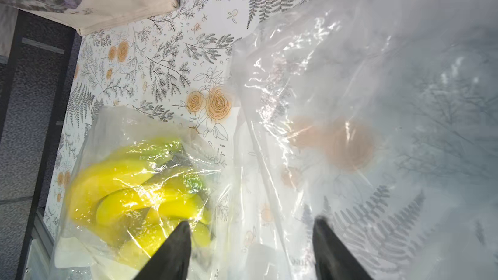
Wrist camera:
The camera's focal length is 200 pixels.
The axial distance from the jaws to the bananas at (117, 183) is 90 millimeters.
The left-right offset of the bananas at (117, 183) with respect to the end effector is 132 millimeters left.
